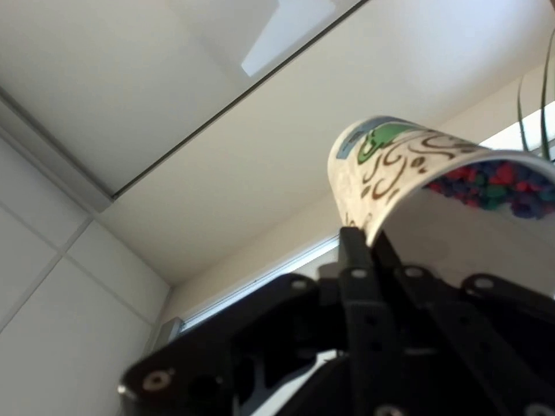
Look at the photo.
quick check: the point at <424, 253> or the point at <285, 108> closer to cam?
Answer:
The point at <424, 253>
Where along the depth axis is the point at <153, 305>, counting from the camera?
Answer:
2.36 m
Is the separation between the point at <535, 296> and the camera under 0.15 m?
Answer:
Yes
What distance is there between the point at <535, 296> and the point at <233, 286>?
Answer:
2.04 m
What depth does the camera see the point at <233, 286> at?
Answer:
2.10 m
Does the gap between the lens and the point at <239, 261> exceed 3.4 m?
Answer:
No
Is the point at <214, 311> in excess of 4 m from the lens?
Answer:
No
